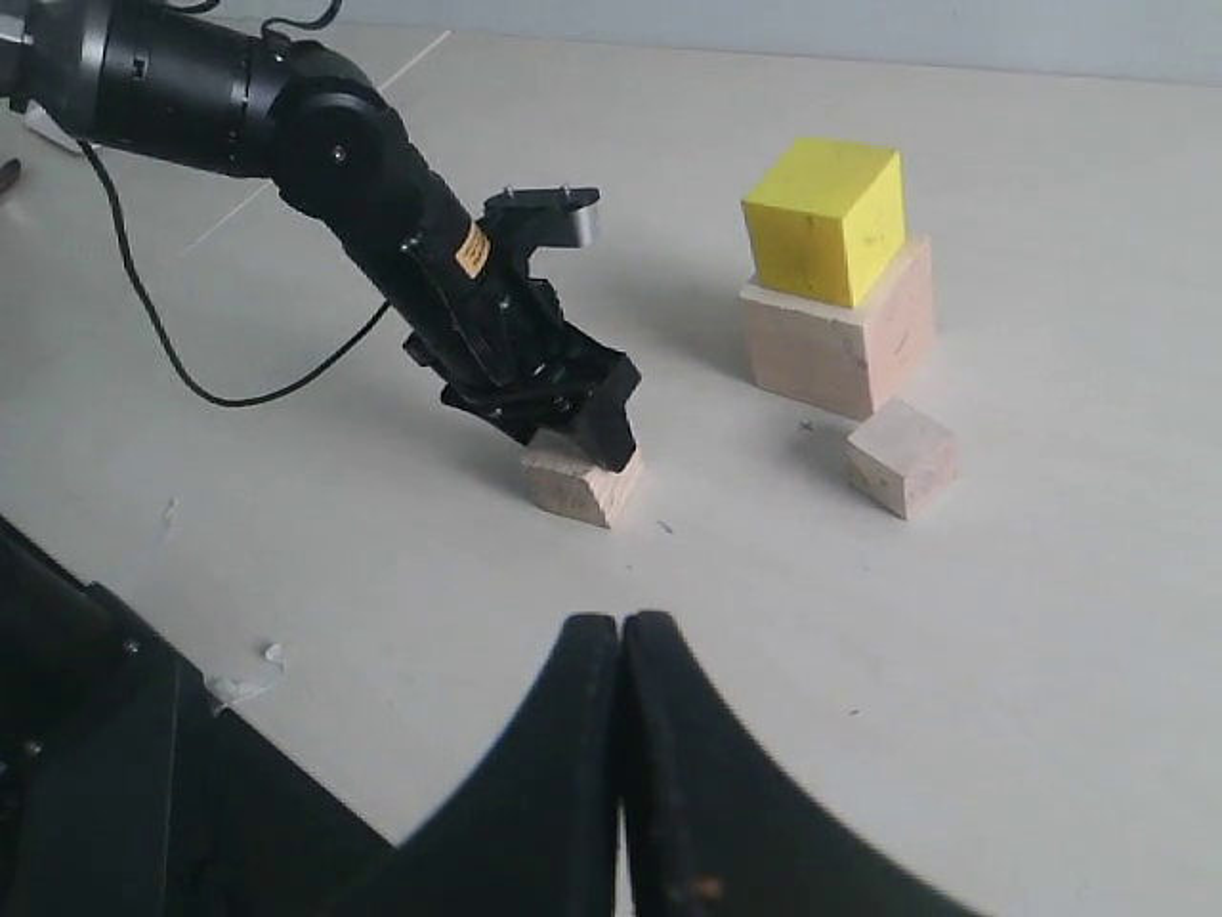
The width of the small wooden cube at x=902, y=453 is 5.4 centimeters.
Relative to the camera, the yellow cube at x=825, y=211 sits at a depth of 47.6 centimeters.
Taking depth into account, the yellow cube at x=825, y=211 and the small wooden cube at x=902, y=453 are 13.0 centimeters apart.
